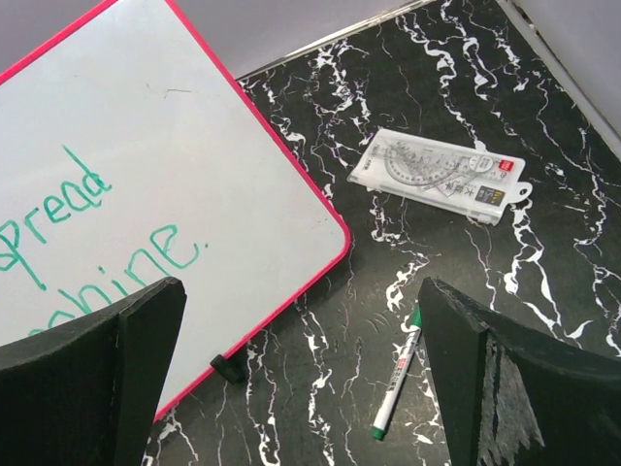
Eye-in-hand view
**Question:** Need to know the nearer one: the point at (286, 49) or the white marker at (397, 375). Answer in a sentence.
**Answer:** In the depth comparison of the point at (286, 49) and the white marker at (397, 375), the closer one is the white marker at (397, 375).

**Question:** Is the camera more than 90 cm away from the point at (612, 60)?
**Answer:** nope

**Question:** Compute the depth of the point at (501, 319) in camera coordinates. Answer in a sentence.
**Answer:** Looking through the camera, the point at (501, 319) is about 9.9 cm away.

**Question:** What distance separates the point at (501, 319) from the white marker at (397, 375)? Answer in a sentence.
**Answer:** The distance of the point at (501, 319) from the white marker at (397, 375) is about 28.5 cm.

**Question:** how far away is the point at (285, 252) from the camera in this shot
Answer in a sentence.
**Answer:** In this image, the depth of the point at (285, 252) is roughly 40.3 cm.

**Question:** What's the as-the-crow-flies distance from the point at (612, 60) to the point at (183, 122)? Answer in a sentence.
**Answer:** Measured in 3D, the distance from the point at (612, 60) to the point at (183, 122) is 41.3 cm.

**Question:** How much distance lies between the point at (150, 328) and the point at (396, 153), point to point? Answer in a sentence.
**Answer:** The point at (150, 328) and the point at (396, 153) sit about 41.4 cm from each other.

